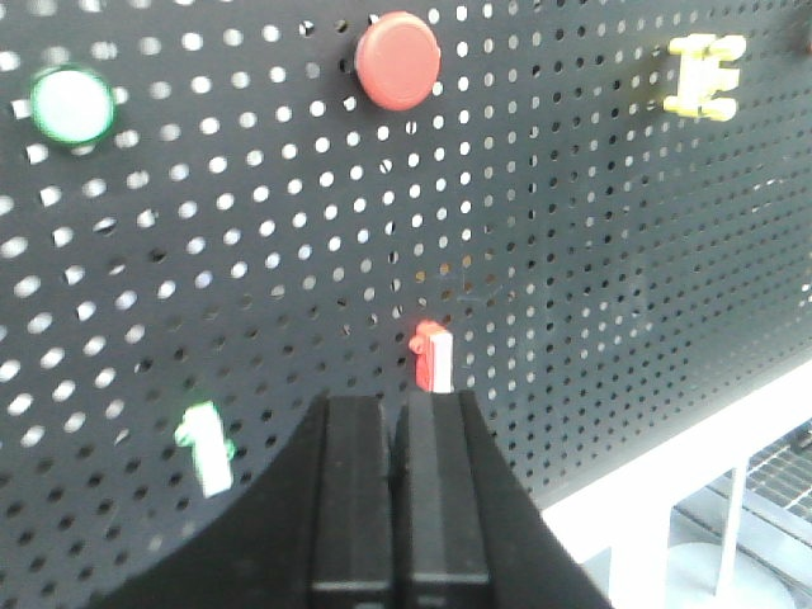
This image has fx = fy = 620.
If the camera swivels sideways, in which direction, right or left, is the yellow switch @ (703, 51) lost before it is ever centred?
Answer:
left
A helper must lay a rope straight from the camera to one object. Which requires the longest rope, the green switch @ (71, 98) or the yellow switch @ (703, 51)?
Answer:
the yellow switch
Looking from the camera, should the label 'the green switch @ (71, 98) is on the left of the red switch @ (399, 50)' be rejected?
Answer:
no
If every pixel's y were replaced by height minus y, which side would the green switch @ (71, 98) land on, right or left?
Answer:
left
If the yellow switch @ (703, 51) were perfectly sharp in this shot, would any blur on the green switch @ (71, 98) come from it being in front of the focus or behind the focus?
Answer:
in front of the focus
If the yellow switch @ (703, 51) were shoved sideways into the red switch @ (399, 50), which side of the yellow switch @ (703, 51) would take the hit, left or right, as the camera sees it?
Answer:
left
